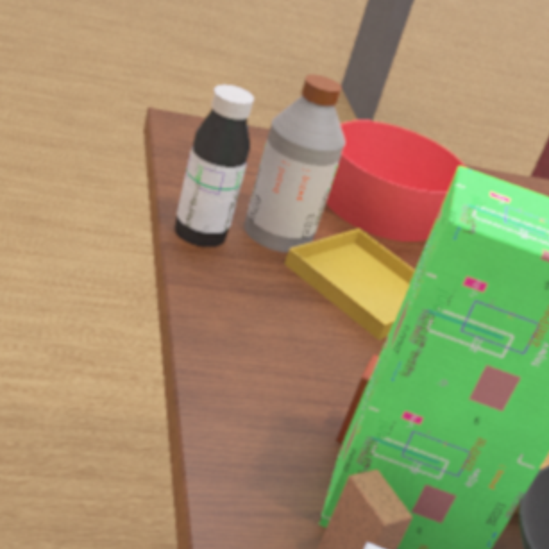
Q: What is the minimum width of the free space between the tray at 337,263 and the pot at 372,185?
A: 1.1 in
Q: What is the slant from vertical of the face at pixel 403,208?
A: 7°
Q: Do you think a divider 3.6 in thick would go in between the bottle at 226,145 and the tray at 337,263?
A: no
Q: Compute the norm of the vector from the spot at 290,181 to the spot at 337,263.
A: 3.4 in
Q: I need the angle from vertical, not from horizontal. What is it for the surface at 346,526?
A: 0°
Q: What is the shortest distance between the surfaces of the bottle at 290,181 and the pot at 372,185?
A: 1.7 in
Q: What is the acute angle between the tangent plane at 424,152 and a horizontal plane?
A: 85°
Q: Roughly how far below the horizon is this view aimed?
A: 32°
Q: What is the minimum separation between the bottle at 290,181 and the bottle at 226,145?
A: 0.8 in
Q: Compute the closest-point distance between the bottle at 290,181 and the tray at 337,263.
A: 0.3 in
